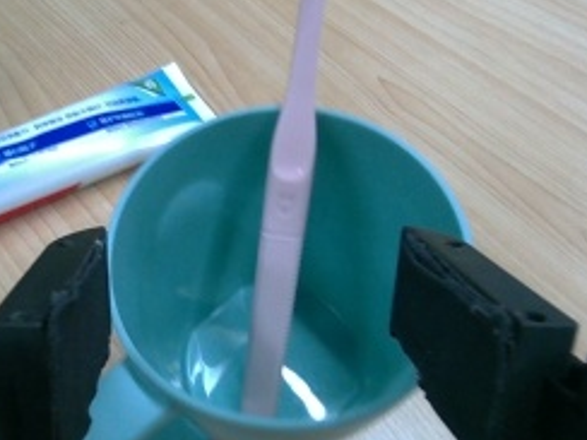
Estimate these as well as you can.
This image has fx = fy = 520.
(1) What's the depth of the spot at pixel (566, 97) in this frame?
Solution: 29.8 centimeters from the camera.
(2) Given the spot at pixel (270, 114) and the spot at pixel (455, 263), return the one closer to the camera.
Solution: The spot at pixel (455, 263) is the nearer one.
(3) depth from camera for the spot at pixel (128, 61)
Solution: The spot at pixel (128, 61) sits about 30.2 centimeters away.
(4) Find the distance between the spot at pixel (504, 222) and the camera.
Solution: Looks like 25.3 centimeters.
(5) what is distance of the spot at pixel (571, 102) to the camera
Solution: Looks like 29.6 centimeters.
(6) Determine whether the spot at pixel (111, 426) is located at a distance greater than 7 centimeters from the camera. Write 1 for yes and 0 for no.
Solution: 1
(7) distance the spot at pixel (455, 263) and the spot at pixel (504, 222)
Solution: About 17.8 centimeters apart.
